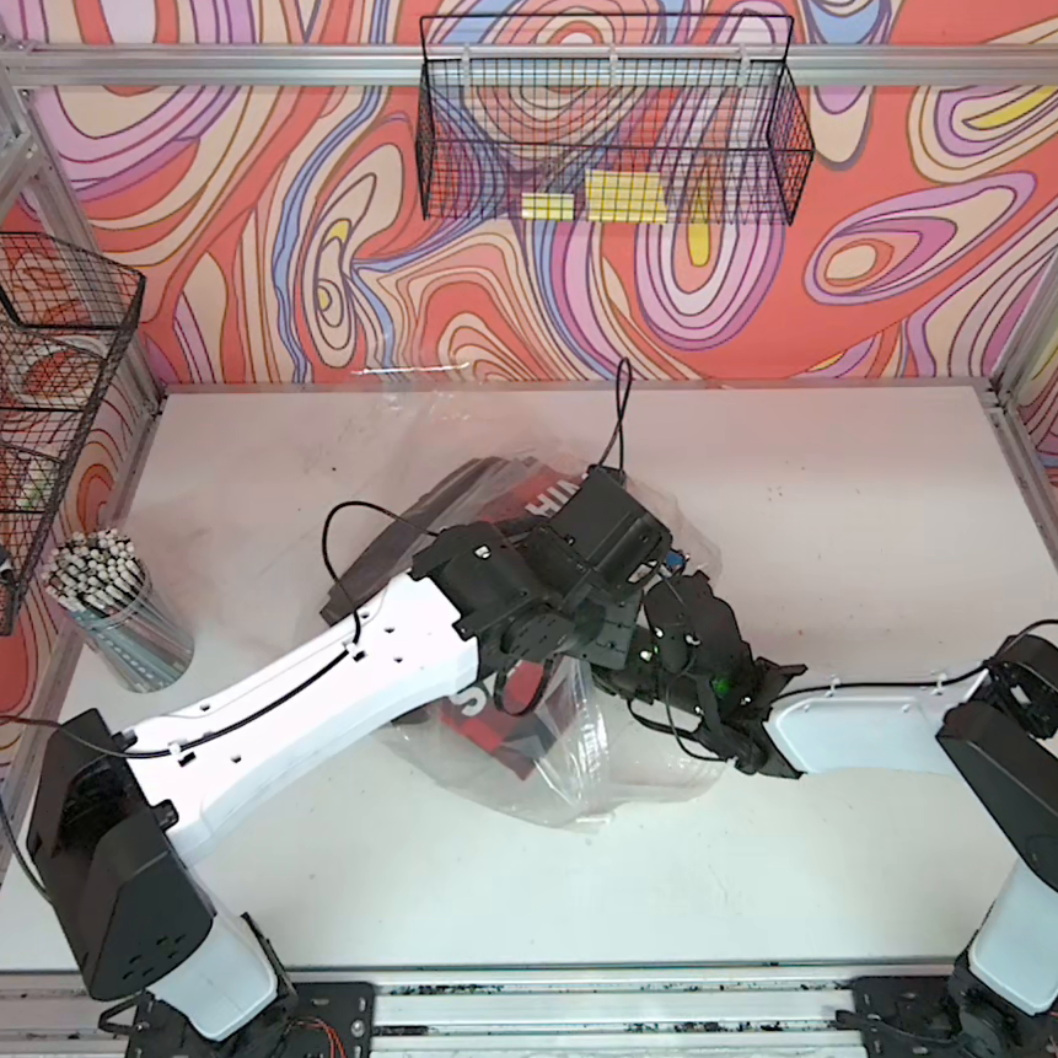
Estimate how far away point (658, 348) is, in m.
1.235
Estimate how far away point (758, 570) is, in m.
1.078
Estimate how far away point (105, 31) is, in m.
0.901
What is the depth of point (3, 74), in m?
0.899
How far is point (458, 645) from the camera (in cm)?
49.1
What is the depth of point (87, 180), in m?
1.023
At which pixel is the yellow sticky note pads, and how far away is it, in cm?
(606, 200), 84.7 cm
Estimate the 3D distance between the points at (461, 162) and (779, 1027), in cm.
91.2
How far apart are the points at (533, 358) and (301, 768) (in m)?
0.842
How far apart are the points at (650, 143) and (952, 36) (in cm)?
32.4
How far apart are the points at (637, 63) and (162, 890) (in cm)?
81.9
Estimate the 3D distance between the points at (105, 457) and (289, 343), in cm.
27.8
